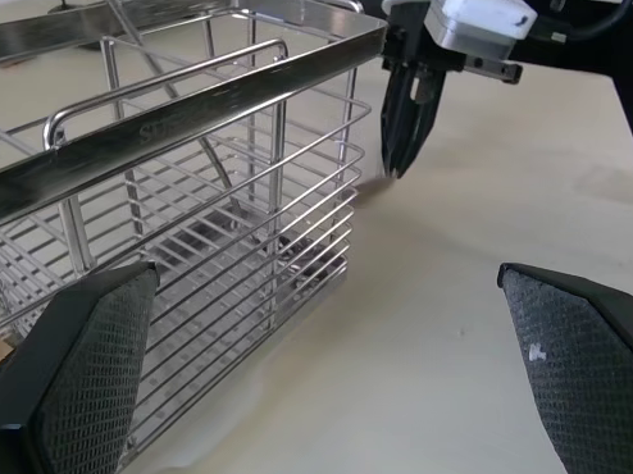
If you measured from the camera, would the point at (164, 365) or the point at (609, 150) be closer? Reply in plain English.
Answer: The point at (164, 365) is nearer the lens.
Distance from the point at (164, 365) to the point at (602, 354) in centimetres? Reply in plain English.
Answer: Estimated: 17.6 centimeters.
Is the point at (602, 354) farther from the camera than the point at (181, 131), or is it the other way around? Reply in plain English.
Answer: The point at (181, 131), it's more distant.
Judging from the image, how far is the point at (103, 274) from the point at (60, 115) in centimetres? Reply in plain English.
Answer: Close to 4.0 centimeters.
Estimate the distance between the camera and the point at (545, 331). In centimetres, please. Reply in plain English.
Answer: I'd say 8.9 centimeters.
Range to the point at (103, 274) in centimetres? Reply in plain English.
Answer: Roughly 9.0 centimeters from the viewpoint.
